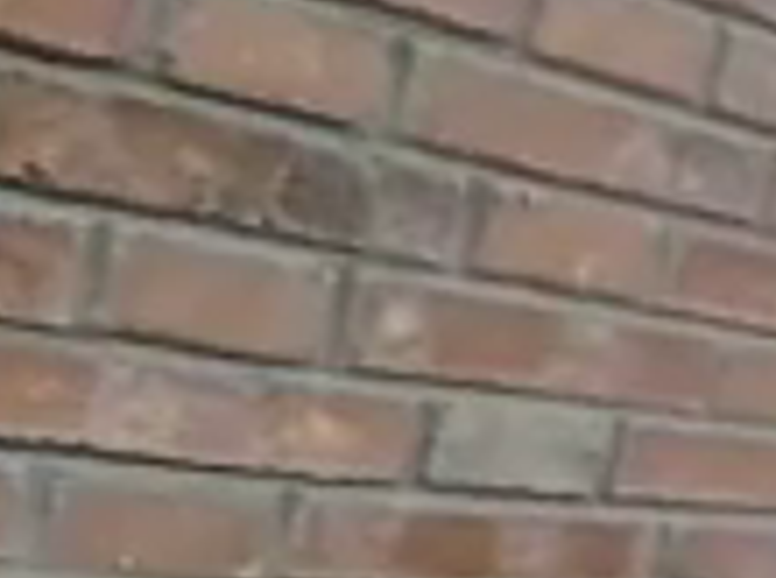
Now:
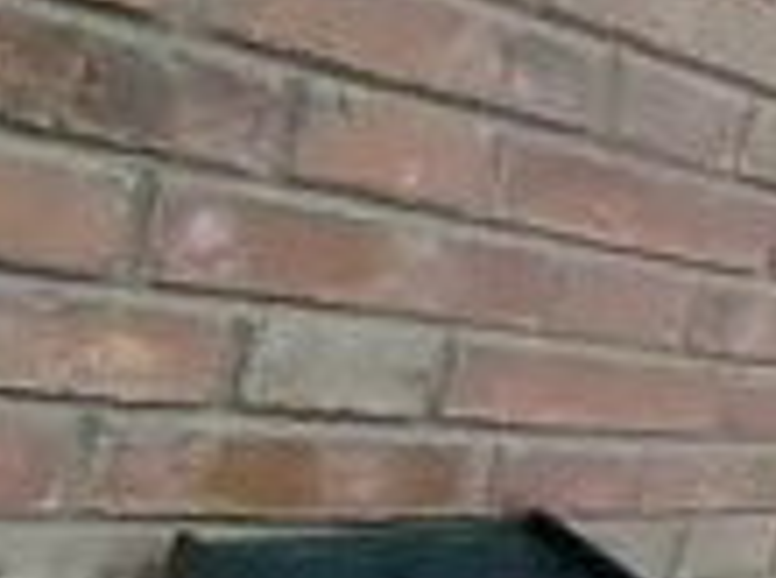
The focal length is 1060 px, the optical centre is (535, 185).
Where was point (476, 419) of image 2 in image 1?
[644, 497]
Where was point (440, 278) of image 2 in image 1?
[612, 363]
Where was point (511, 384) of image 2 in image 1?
[677, 464]
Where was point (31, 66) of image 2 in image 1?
[243, 172]
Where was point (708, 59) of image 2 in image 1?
out of view
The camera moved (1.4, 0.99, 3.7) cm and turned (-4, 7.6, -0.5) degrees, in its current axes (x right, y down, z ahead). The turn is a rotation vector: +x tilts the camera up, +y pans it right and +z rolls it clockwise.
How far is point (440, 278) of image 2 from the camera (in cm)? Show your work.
In image 1: (612, 363)
Lens distortion: small
Without the rotation = (612, 363) rotated by (4, -7.6, 0.5) degrees = (470, 288)
Parallax in x = 470 - 440 = 30 px
Pixels from centre = 470 - 535 = -65 px
Depth = (focal length * move right - pixels from centre * move ahead) / parallax = (1060 * 1.4 - (-65) * 3.7) / 30 = (1484 - (-240.5)) / 30 = 1724.5 / 30 = 57.5 cm
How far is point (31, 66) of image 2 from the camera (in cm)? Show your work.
In image 1: (243, 172)
Lens distortion: too large to triangulate
Depth ~ 42.1 cm
